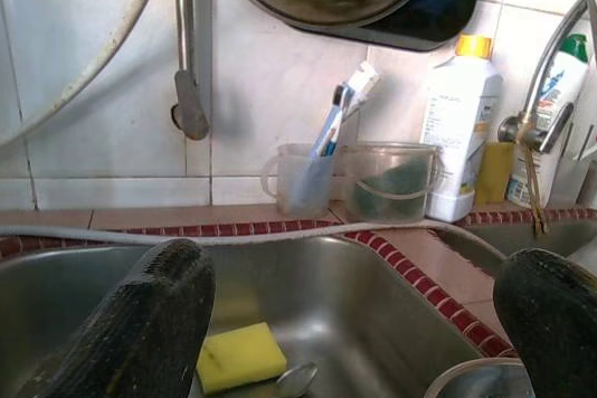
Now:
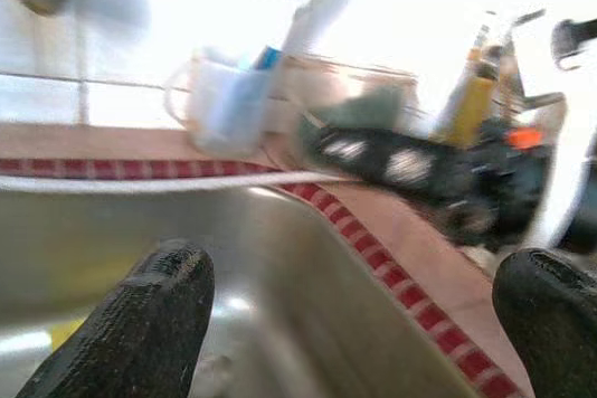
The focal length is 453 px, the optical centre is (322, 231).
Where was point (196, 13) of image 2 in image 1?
[280, 126]
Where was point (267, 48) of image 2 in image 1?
[328, 142]
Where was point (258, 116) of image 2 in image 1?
[325, 188]
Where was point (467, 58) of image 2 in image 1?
[475, 131]
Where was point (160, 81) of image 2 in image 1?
[259, 171]
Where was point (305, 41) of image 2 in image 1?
[358, 134]
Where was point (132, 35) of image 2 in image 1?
[241, 144]
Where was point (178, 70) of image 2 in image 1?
[270, 163]
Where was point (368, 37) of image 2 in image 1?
[404, 125]
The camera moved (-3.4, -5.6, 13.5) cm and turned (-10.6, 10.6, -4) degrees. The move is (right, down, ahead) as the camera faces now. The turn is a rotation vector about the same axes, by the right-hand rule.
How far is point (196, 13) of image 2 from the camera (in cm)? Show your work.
In image 1: (280, 126)
Lens distortion: small
Without the rotation = (280, 126) rotated by (10.6, -10.6, 4) degrees = (199, 21)
Shift in y = 21 - 13 = 8 px, too small to triangulate
Depth by eye: about 37.0 cm
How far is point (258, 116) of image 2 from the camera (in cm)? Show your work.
In image 1: (325, 188)
Lens distortion: small
Without the rotation = (325, 188) rotated by (10.6, -10.6, 4) degrees = (245, 97)
Shift in y = 97 - 116 = -19 px
Pixels from centre = 97 - 231 = -134 px
Depth = (focal length * move down - pixels from centre * move ahead) / shift = (453 * (-5.6) - (-134) * 13.5) / (-19) = (-2536.8 - (-1809)) / (-19) = -727.8 / (-19) = 38.3 cm
